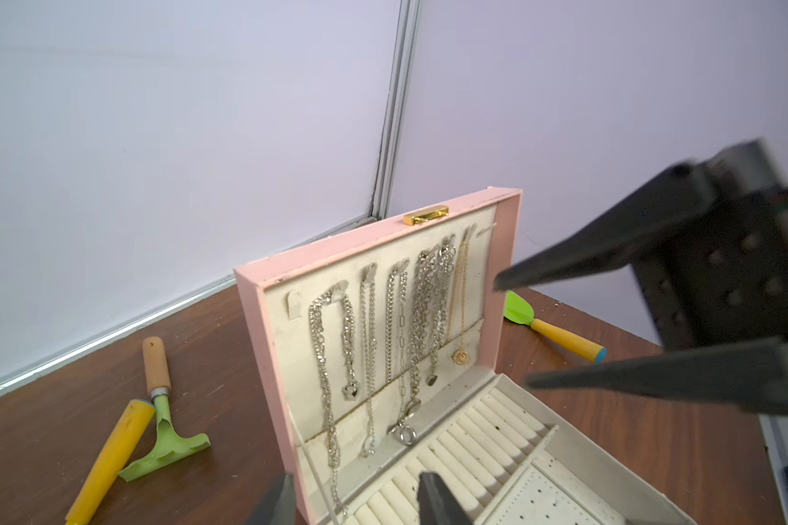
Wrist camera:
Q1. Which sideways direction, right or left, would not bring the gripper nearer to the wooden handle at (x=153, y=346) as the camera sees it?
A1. right

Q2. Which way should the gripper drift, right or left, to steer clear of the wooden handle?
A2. right

